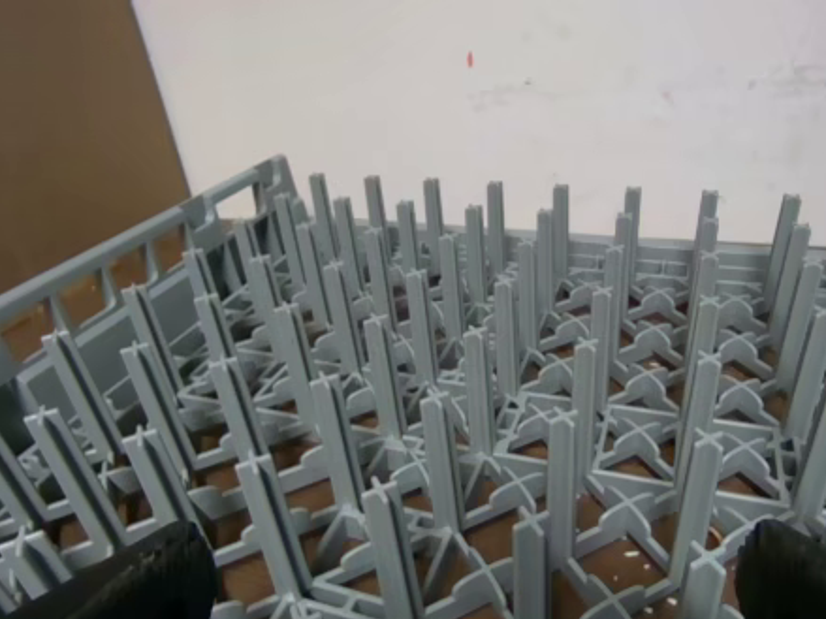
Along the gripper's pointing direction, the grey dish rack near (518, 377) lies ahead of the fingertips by 9.8in.
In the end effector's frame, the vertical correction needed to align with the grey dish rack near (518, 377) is 4.3in down.
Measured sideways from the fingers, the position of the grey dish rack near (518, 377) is 1.2in right.
